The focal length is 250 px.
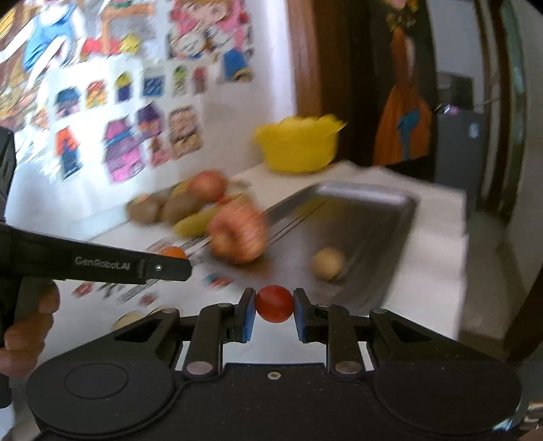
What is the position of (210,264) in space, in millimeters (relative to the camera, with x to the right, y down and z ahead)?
(-65, 32, 256)

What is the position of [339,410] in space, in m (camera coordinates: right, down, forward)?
(0.013, 0.036, 0.041)

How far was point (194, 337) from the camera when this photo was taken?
7.0 cm

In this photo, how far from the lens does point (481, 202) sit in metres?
1.728

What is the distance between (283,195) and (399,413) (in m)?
0.423

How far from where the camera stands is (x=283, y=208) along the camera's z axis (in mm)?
373

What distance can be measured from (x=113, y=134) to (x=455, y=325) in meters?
0.510

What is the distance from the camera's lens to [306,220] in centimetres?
34.4

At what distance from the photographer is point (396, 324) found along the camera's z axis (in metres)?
0.076

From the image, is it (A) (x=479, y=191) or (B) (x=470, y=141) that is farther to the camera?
(A) (x=479, y=191)

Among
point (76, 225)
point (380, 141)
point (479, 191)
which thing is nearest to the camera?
point (76, 225)

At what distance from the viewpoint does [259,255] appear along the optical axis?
0.261 meters

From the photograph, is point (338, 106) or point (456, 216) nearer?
point (456, 216)

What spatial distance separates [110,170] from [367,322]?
422mm

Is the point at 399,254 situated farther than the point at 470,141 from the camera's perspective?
No

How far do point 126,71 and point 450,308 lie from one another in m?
0.543

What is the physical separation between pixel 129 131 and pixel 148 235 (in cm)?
18.5

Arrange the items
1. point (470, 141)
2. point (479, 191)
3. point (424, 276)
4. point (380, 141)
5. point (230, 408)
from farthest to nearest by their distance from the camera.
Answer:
point (479, 191) → point (470, 141) → point (380, 141) → point (424, 276) → point (230, 408)

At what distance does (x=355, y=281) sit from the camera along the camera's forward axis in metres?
0.222

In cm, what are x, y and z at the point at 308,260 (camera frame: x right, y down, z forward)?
(3.6, 2.8, 26.2)

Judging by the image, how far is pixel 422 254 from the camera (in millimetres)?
251

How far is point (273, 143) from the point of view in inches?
19.34

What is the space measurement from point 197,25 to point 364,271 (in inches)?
21.82
